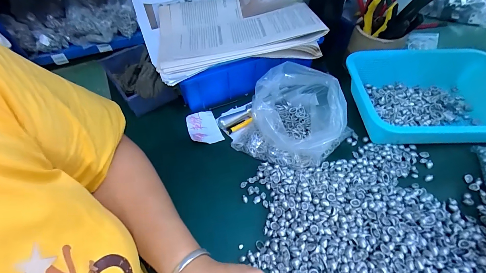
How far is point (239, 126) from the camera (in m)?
0.44
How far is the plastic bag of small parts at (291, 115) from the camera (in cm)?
40.5
